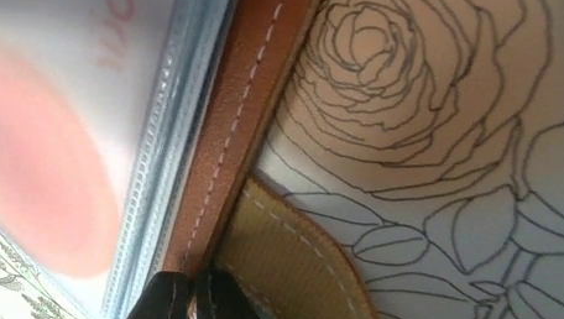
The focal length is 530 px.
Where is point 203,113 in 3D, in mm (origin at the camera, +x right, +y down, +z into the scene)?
(-11, -6, 73)

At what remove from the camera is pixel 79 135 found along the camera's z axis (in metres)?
0.08

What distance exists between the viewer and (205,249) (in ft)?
0.28

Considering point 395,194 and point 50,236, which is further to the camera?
point 50,236

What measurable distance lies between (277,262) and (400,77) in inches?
1.38

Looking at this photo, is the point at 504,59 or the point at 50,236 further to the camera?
the point at 50,236

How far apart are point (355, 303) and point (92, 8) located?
0.178 feet

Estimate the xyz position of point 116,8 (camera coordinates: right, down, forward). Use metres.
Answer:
(-0.022, -0.020, 0.068)

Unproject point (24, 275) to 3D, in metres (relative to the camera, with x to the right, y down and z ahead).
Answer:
(-0.080, 0.036, 0.158)

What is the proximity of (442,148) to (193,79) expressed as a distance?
3.2 centimetres

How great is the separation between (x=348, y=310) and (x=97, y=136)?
0.04m

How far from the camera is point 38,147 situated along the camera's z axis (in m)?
0.09

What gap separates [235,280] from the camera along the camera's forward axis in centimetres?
8.9

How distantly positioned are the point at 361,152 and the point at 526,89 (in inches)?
0.79

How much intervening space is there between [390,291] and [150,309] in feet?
0.11

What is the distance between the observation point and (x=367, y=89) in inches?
2.53

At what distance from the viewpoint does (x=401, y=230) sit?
0.228ft

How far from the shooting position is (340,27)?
2.47 inches

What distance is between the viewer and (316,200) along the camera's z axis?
76 millimetres

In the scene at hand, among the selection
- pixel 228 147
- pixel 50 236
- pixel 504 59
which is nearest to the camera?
pixel 504 59

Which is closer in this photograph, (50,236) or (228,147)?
(228,147)

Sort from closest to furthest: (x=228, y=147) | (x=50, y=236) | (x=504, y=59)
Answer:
(x=504, y=59)
(x=228, y=147)
(x=50, y=236)

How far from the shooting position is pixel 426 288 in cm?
7.1
